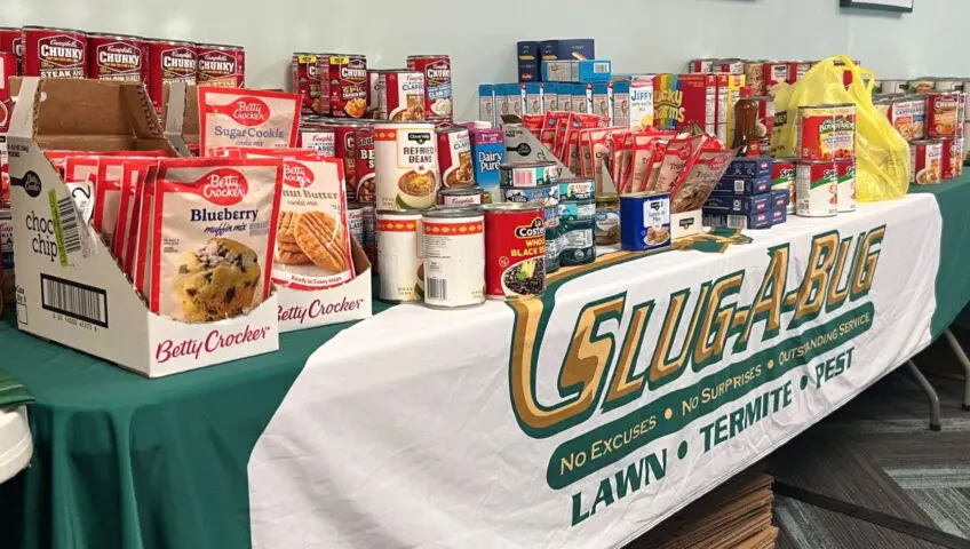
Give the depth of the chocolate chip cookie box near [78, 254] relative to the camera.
153 centimetres

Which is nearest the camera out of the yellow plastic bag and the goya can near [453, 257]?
the goya can

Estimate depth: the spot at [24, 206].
159 centimetres

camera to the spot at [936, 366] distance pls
378 centimetres

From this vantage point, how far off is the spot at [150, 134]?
168 centimetres

